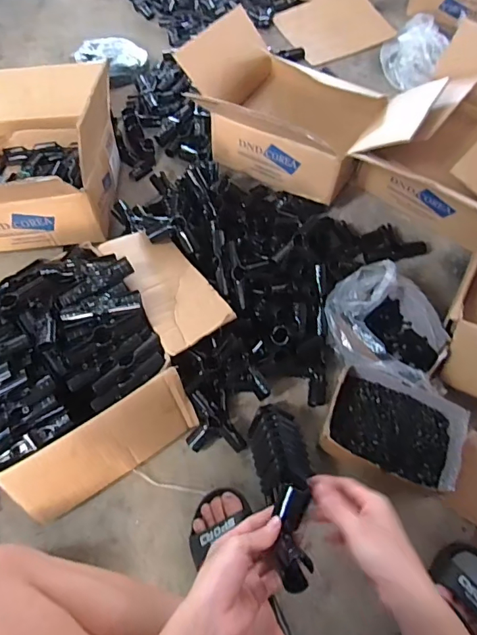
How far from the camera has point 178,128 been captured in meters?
1.129

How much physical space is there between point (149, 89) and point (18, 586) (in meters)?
1.153

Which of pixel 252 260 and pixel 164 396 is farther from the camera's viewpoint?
pixel 252 260

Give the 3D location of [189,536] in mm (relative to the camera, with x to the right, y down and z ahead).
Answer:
(-79, 346, 761)

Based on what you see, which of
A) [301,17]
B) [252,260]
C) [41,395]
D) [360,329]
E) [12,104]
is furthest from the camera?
[301,17]

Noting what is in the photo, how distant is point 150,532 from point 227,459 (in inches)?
6.61

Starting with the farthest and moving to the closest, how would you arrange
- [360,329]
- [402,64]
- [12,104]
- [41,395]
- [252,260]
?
[402,64] > [12,104] > [252,260] > [360,329] > [41,395]

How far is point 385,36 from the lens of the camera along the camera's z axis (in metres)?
1.393

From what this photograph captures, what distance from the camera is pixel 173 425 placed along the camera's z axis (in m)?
0.801

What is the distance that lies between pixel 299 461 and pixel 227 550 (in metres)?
0.295

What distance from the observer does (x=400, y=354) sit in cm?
90.9

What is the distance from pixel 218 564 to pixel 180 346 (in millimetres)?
361

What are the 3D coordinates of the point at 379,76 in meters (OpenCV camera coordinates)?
(0.408, -0.699, 1.286)

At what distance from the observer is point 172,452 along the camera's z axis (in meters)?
0.832

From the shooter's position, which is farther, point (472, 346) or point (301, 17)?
point (301, 17)

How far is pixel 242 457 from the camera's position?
32.13 inches

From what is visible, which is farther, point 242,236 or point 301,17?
point 301,17

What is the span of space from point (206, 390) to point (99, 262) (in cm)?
29.7

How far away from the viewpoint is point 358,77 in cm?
127.2

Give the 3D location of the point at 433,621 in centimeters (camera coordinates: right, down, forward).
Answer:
(17.8, 27.7, 45.1)

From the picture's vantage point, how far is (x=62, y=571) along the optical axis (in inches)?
20.34

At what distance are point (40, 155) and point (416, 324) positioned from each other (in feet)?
3.008

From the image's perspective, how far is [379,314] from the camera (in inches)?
36.10
